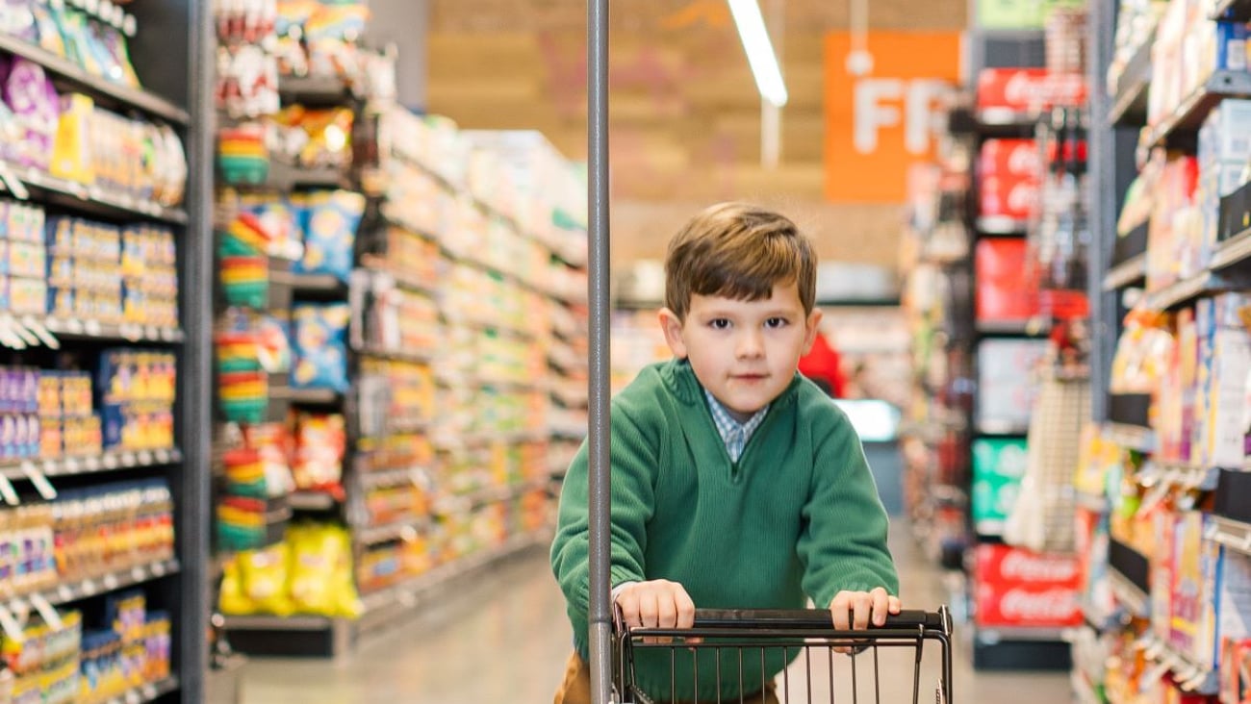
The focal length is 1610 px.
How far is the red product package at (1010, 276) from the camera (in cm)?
708.2
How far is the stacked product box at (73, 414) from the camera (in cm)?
459.8
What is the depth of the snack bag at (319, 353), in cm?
716.8
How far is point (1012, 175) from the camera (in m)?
7.023
